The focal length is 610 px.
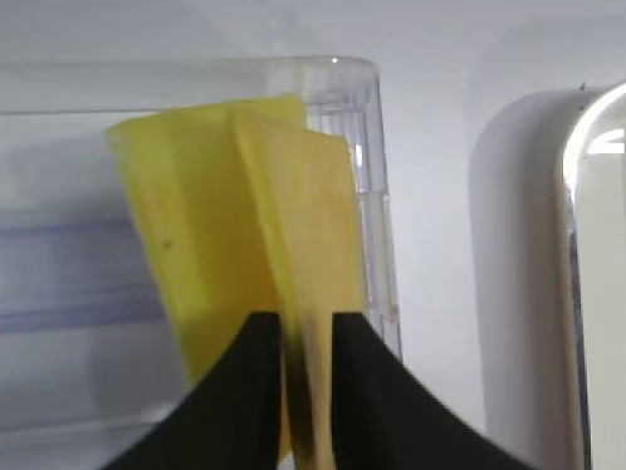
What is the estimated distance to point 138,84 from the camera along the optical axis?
0.654 ft

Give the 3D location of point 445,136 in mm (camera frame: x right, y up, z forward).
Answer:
(44, 33, 206)

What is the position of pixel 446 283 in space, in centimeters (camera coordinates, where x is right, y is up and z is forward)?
(4.5, -1.6, 21.1)

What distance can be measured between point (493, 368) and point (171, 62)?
0.15 m

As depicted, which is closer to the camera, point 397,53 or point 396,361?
point 396,361

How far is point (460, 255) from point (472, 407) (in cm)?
5.2

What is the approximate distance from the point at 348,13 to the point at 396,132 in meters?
0.04

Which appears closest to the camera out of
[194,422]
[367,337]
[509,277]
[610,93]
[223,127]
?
[194,422]

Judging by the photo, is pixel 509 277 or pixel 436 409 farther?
pixel 509 277

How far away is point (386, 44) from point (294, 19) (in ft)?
0.10

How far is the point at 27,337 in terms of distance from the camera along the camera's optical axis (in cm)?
20.5

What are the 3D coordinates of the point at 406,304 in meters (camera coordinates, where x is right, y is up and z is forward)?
(0.032, -0.024, 0.210)

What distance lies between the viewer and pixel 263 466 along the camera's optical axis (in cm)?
8.8

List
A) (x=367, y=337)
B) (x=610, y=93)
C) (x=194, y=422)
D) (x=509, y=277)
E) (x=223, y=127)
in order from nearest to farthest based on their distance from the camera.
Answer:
(x=194, y=422)
(x=367, y=337)
(x=223, y=127)
(x=610, y=93)
(x=509, y=277)

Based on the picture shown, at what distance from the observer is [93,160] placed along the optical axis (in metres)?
0.20

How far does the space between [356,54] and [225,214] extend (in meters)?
0.10

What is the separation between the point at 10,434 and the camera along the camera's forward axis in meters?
0.21

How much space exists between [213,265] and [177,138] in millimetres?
27

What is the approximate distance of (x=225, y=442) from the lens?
0.241 ft

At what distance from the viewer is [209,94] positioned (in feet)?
0.66

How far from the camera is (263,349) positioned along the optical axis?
0.10 m

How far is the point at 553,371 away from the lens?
21.5 cm
